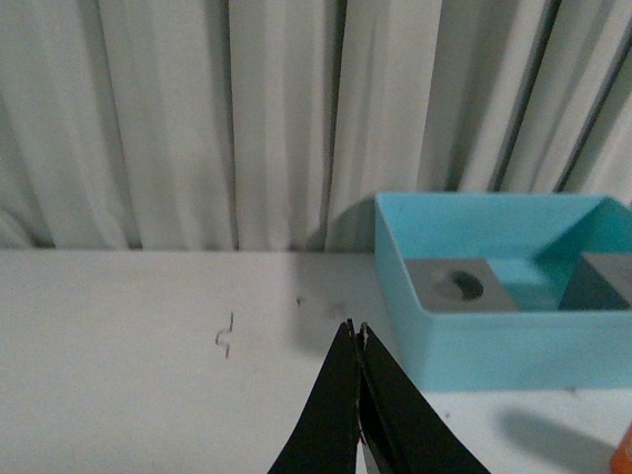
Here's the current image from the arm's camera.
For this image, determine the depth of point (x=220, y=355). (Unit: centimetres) approx. 46.2 centimetres
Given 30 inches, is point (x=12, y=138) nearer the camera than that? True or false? true
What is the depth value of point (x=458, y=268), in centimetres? approx. 45.5 centimetres
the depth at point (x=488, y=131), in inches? approx. 20.9 inches
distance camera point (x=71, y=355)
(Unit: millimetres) approx. 456 millimetres
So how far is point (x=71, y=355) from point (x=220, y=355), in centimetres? approx. 15.6 centimetres
